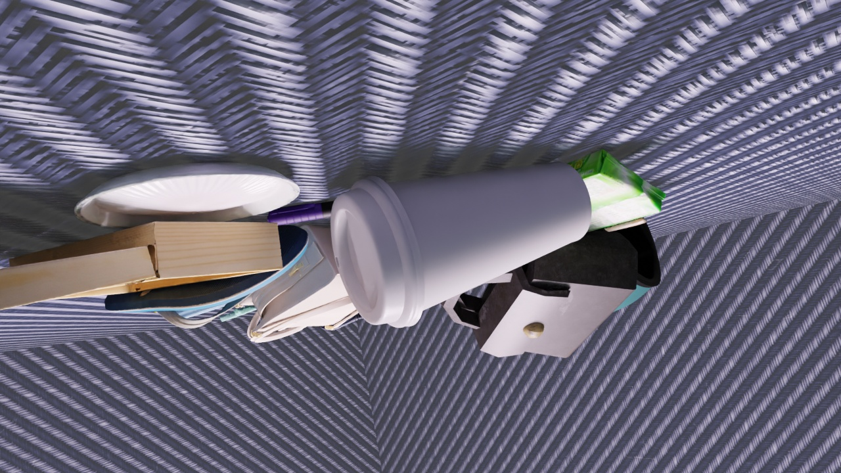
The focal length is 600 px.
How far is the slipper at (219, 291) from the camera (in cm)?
67.4
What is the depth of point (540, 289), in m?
0.674
